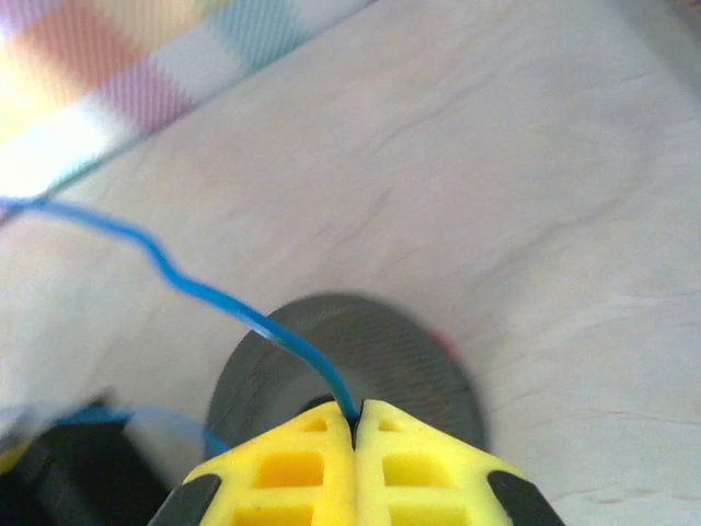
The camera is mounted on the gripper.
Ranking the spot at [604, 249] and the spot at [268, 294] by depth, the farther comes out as the spot at [268, 294].
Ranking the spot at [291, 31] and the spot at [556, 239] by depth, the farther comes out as the spot at [291, 31].
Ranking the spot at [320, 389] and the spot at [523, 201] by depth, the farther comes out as the spot at [523, 201].
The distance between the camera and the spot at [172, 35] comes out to forty-nine centimetres.
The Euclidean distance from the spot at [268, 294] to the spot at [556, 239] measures twenty-six centimetres.
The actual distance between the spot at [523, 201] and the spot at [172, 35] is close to forty-three centimetres.
